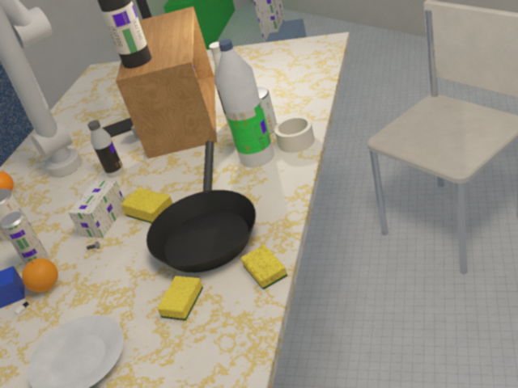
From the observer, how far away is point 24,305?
1.28m

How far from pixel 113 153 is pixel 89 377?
662 mm

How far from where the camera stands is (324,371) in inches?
83.45

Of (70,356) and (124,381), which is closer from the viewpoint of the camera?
(124,381)

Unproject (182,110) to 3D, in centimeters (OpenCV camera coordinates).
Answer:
(-19.5, -21.3, 157.7)

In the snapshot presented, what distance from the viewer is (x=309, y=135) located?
1.51 m

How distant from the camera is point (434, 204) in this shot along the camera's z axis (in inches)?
104.63

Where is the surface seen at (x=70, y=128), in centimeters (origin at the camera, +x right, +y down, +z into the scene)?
(-58.0, -20.3, 190.9)

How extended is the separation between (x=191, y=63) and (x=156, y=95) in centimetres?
12.4

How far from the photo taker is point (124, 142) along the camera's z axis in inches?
69.16

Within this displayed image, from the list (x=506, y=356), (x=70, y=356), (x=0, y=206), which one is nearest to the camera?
(x=70, y=356)

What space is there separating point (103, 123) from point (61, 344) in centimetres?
87.6

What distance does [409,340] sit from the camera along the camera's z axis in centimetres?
213.9

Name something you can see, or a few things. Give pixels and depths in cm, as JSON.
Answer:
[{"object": "sponge", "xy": [264, 267], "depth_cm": 118.3}]

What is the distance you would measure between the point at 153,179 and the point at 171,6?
9.932ft

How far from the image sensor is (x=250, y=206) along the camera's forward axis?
132.2 cm

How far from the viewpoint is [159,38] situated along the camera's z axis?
5.502 feet

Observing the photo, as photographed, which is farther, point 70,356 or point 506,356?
point 506,356
